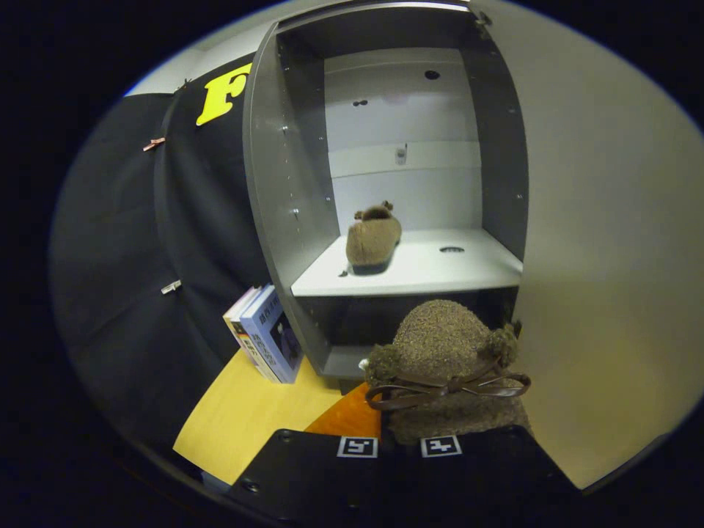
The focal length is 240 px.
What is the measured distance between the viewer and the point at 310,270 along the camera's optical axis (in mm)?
406

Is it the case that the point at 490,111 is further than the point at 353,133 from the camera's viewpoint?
No

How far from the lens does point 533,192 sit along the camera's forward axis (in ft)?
0.660

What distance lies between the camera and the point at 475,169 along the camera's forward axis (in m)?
0.439

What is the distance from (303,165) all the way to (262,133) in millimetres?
131

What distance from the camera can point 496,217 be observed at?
0.394m

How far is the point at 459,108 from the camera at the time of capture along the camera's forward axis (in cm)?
38.5

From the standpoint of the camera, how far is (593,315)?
115 mm

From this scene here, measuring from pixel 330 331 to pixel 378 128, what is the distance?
50.8cm

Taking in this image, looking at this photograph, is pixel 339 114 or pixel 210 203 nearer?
pixel 339 114

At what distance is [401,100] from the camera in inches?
16.27

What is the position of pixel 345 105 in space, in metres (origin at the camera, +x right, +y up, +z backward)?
(-0.039, 0.422, -0.449)

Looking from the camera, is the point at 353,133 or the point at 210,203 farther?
the point at 210,203

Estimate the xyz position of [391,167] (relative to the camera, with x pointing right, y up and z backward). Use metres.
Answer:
(0.080, 0.247, -0.492)

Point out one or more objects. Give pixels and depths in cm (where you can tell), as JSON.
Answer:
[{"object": "dark bow", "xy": [446, 389]}, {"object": "cabinet door", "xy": [622, 257]}, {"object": "shoe cabinet", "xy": [277, 190], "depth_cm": 34.8}, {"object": "yellow wooden tabletop", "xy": [247, 418], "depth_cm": 41.6}, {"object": "fuzzy brown slipper", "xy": [442, 352]}]

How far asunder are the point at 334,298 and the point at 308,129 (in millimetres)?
414

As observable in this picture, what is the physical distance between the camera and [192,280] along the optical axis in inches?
30.90

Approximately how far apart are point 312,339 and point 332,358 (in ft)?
0.248
